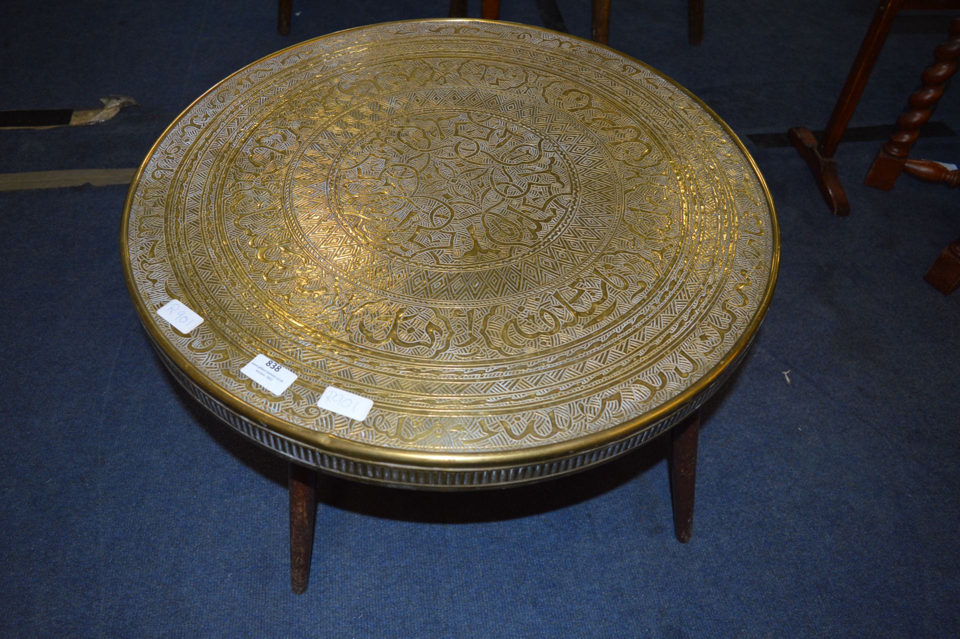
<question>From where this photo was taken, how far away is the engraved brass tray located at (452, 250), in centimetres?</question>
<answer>~109.1 centimetres</answer>
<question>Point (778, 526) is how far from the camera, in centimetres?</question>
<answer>~128.8 centimetres</answer>
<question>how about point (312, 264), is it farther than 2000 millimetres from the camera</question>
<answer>no</answer>
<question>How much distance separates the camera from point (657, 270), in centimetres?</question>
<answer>~107.5 centimetres</answer>
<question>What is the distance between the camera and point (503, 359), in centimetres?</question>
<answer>~99.0 centimetres</answer>
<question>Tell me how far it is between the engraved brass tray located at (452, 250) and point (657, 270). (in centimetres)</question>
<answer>~20.9 centimetres</answer>
